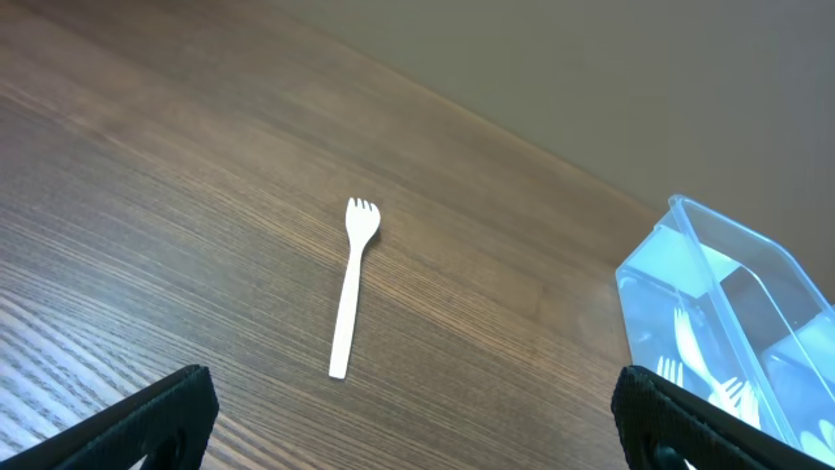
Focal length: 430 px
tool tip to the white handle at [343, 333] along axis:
14.3cm
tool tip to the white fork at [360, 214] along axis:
24.1cm
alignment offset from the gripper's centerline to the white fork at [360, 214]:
4.5cm left, then 6.2cm down
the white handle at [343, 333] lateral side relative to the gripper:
left
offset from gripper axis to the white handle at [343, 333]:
4.6cm left, then 10.2cm down
